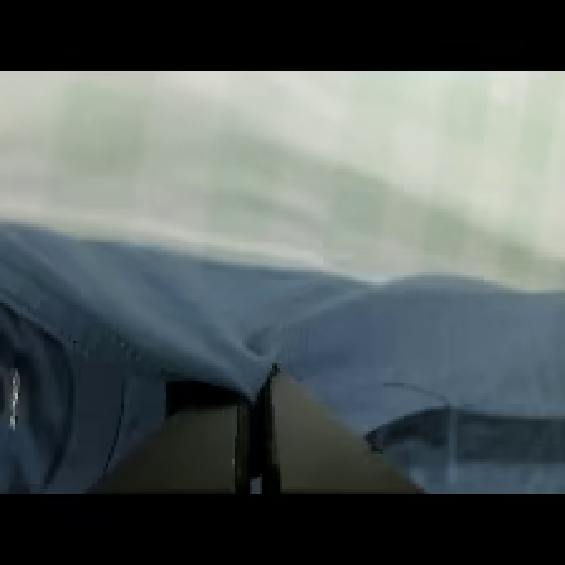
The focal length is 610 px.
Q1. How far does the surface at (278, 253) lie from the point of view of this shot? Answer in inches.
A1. about 12.9 in

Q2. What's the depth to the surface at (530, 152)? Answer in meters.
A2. about 0.432 m

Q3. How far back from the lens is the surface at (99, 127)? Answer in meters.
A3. about 0.272 m

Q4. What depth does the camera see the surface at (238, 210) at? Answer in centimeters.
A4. about 31.2 cm

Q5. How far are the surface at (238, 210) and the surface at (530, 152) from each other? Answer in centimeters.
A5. about 24.3 cm

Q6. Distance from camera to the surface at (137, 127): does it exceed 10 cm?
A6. yes

